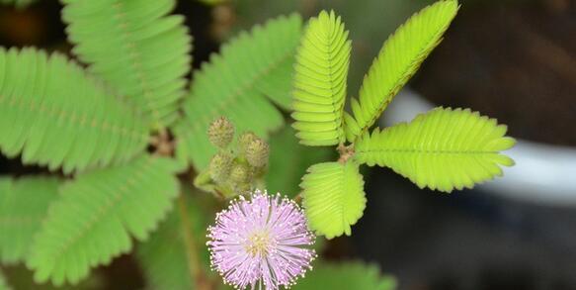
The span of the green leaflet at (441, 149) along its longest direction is one inch.
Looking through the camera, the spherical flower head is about nine inches away.
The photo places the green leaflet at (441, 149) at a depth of eight inches.
